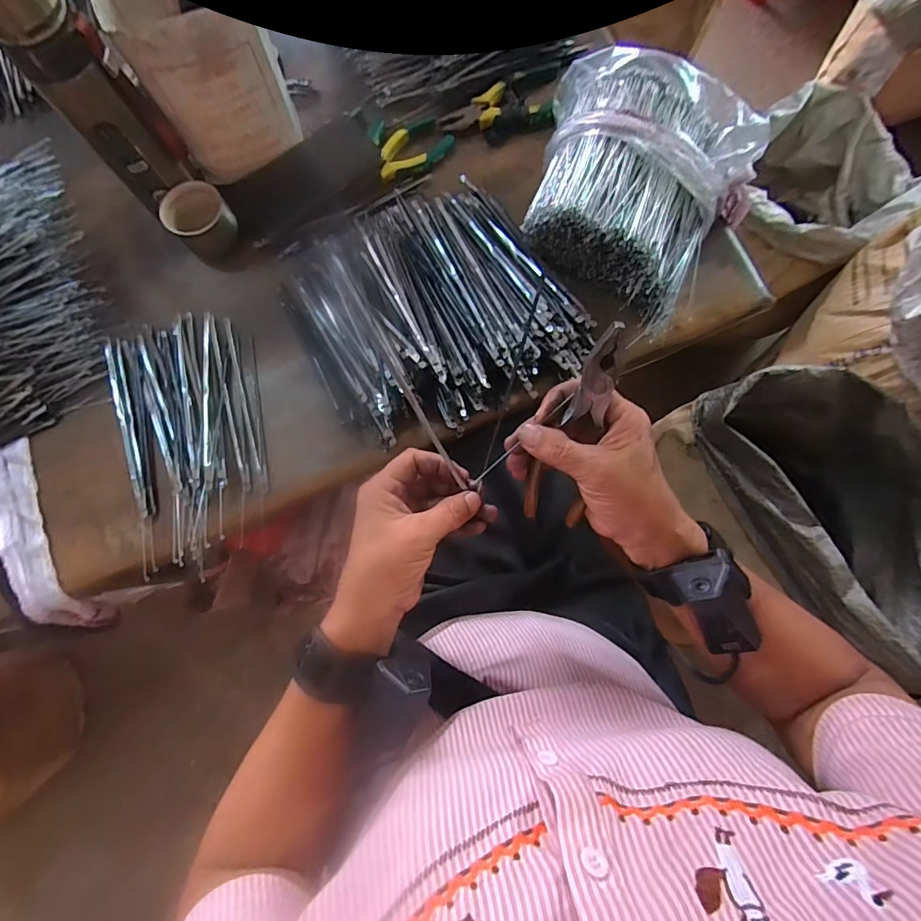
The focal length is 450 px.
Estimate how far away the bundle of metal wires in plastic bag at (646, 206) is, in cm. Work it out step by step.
Edges: (693, 64), (566, 277)
True size ≈ 25.2 cm
Size in the image = √((693 - 566)² + (277 - 64)²) = 248 px
Depth = focal length × true size / size in the image = 450 × 25.2 / 248 = 45.7 cm
